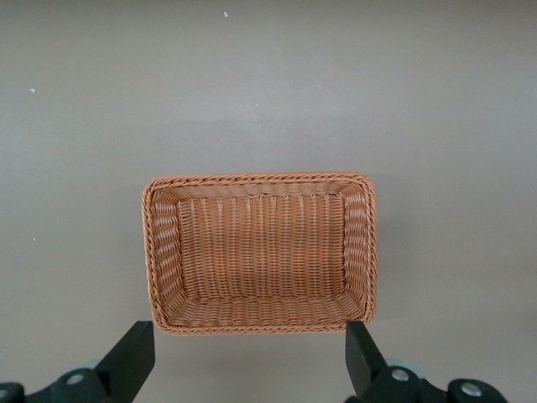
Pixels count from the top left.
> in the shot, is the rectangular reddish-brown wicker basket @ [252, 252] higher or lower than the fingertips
Higher.
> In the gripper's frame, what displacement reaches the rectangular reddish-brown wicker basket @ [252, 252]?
Left: 2.1 centimetres, then down: 4.9 centimetres, then forward: 37.4 centimetres.
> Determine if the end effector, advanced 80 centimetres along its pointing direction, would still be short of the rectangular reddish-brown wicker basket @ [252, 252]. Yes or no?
No.
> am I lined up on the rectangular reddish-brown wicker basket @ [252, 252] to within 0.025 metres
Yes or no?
No.
